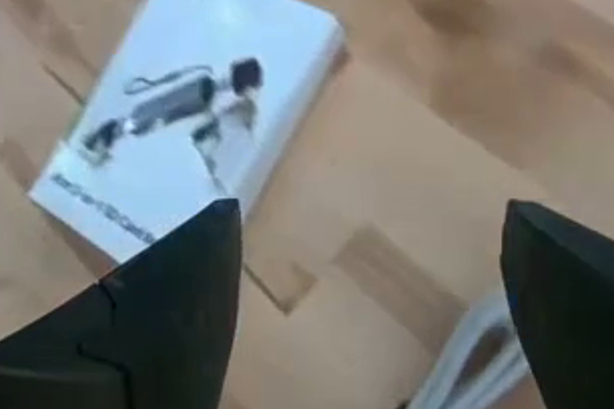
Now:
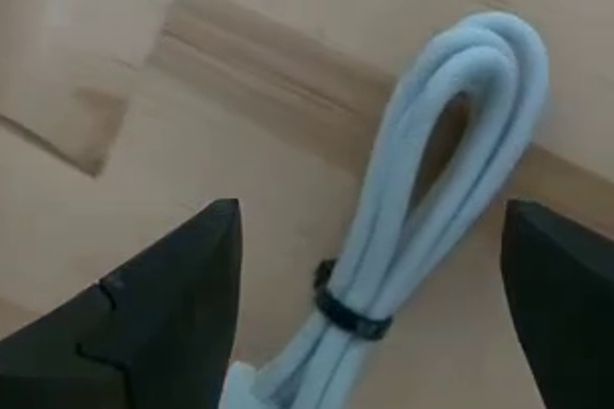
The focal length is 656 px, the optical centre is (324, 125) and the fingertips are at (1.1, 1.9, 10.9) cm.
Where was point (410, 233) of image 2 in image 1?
[455, 396]
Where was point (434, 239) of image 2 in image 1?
[468, 404]
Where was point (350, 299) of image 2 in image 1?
out of view
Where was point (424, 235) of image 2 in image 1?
[463, 400]
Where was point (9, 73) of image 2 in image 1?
[258, 246]
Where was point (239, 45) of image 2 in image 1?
[387, 264]
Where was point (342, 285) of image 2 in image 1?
out of view
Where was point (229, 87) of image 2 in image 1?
[375, 286]
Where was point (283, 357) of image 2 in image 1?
out of view
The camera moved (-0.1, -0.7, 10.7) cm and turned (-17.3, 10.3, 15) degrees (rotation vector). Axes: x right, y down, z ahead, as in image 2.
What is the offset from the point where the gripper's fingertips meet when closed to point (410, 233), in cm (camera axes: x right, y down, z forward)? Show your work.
In image 1: (455, 396)
Lens distortion: small
Corrected for the turn = (455, 396) rotated by (17.3, -10.3, -15) degrees = (366, 158)
Disparity in y = 158 − 233 = -75 px
Pixels from centre = 158 − 125 = 33 px
Depth = (focal length × move down − pixels from centre × move ahead) / disparity = (656 × (-0.7) − 33 × 10.7) / (-75) = (-459.2 − 353.1) / (-75) = -812.3 / (-75) = 10.8 cm
Right of the camera = (x − centre x) × depth / focal length = (410 − 324) × 10.8 / 656 = 1.4 cm
Down from the camera = (y − centre y) × depth / focal length = (233 − 125) × 10.8 / 656 = 1.8 cm
Offset = (right, down, depth) − fingertips = (1.4, 1.8, 10.8) − (1.1, 1.9, 10.9) = (0.3, -0.1, -0.1) cm
Between the fingers? yes
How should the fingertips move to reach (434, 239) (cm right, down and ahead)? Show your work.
In image 1: (468, 404)
Lens distortion: small
Corrected for the turn = (468, 404) rotated by (17.3, -10.3, -15) degrees = (379, 161)
Disparity in y = 161 − 239 = -78 px
Pixels from centre = 161 − 125 = 36 px
Depth = (focal length × move down − pixels from centre × move ahead) / disparity = (656 × (-0.7) − 36 × 10.7) / (-78) = (-459.2 − 385.2) / (-78) = -844.4 / (-78) = 10.8 cm
Right of the camera = (x − centre x) × depth / focal length = (434 − 324) × 10.8 / 656 = 1.8 cm
Down from the camera = (y − centre y) × depth / focal length = (239 − 125) × 10.8 / 656 = 1.9 cm
Offset = (right, down, depth) − fingertips = (1.8, 1.9, 10.8) − (1.1, 1.9, 10.9) = (0.7, 0.0, -0.1) cm
Between the fingers? yes
